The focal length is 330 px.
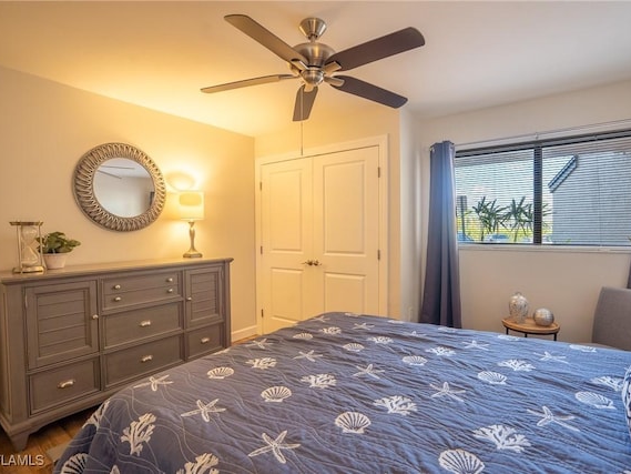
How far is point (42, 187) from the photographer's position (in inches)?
97.4

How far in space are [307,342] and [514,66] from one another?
7.57ft

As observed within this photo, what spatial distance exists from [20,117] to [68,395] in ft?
6.36

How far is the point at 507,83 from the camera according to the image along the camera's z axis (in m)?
2.56

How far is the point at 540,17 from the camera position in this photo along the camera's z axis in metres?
1.75

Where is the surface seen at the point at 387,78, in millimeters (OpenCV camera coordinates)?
(543, -1192, 2477)

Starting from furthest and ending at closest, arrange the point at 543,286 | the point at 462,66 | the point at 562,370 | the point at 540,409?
the point at 543,286, the point at 462,66, the point at 562,370, the point at 540,409

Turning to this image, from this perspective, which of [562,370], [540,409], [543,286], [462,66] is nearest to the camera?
[540,409]

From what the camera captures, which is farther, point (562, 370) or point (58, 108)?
point (58, 108)

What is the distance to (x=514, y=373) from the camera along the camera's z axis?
1.30m

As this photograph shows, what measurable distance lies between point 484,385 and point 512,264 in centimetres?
214

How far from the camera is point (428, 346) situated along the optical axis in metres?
1.62

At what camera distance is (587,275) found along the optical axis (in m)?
2.63

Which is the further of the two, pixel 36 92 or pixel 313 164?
pixel 313 164

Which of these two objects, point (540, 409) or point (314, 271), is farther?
point (314, 271)

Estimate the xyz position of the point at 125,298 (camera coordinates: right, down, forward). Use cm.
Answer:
(-138, 44, 245)

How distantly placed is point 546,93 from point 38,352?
415 centimetres

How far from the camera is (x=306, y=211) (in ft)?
11.9

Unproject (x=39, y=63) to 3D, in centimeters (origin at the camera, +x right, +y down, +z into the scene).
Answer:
(-184, -115, 225)

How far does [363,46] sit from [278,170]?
2463 millimetres

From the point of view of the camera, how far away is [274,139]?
3886mm

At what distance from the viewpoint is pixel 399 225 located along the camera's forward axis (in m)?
3.06

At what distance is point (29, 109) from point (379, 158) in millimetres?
2751
